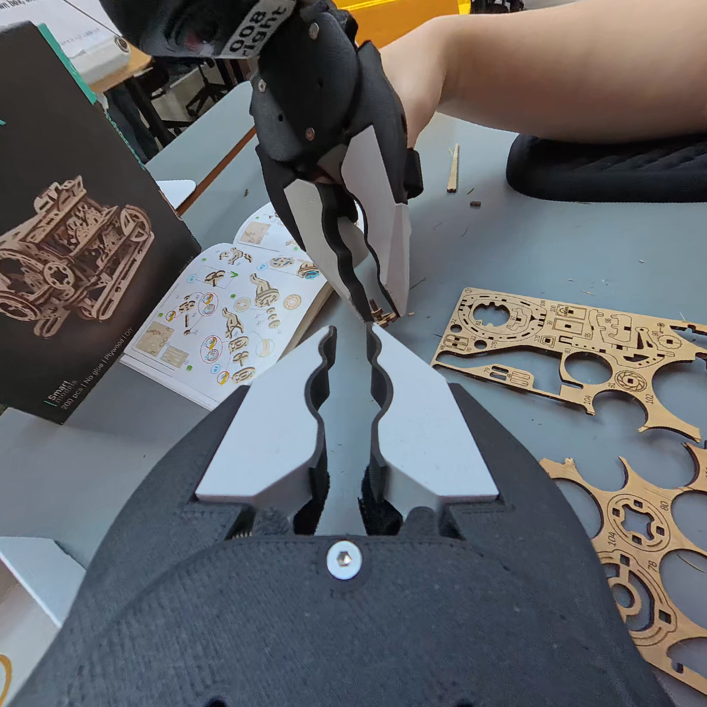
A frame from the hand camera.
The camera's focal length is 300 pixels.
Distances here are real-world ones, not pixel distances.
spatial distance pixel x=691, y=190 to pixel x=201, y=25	335 millimeters
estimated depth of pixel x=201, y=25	117 millimeters
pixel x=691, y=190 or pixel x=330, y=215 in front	Pixel x=330, y=215
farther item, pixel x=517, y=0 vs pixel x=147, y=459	Pixel x=517, y=0
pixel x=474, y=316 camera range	211 millimeters
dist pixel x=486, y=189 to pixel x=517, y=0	2278 millimeters
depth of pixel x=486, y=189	288 millimeters
